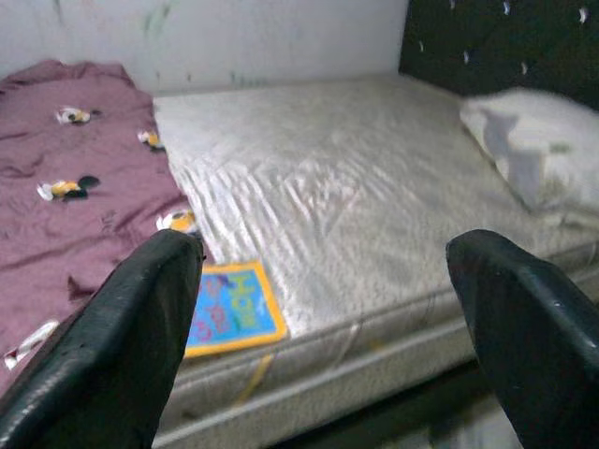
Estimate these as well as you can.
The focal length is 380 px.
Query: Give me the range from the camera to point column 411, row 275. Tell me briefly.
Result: Point column 411, row 275 is at a depth of 68.1 centimetres.
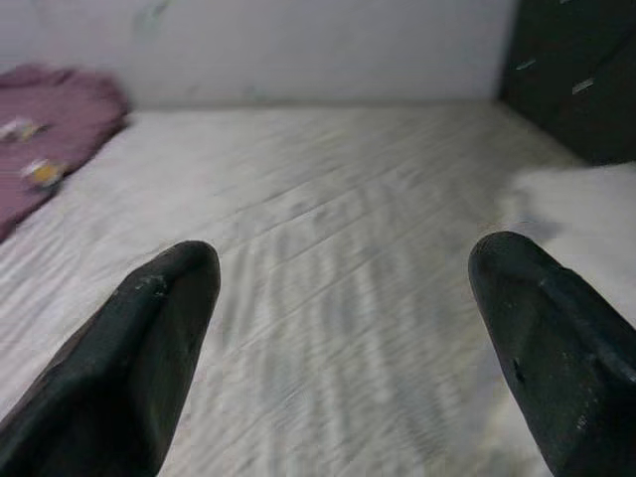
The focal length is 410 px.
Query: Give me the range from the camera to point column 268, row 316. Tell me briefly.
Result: Point column 268, row 316 is at a depth of 57.7 centimetres.
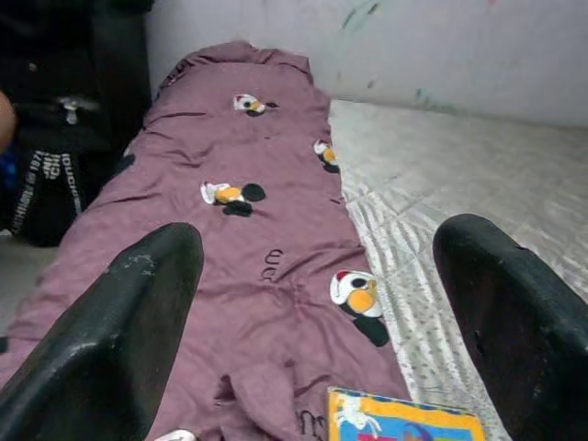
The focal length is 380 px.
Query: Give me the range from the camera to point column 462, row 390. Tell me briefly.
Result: Point column 462, row 390 is at a depth of 46.8 centimetres.
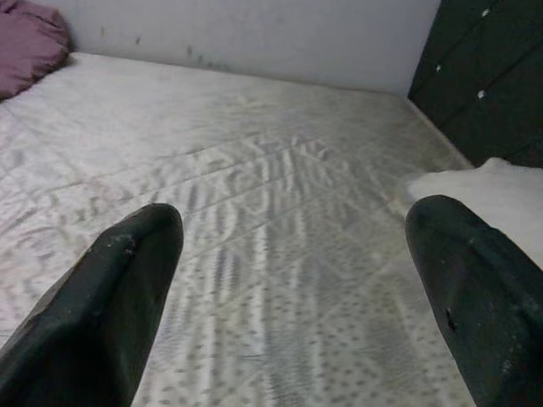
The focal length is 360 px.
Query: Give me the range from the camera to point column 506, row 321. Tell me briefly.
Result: Point column 506, row 321 is at a depth of 6.3 centimetres.
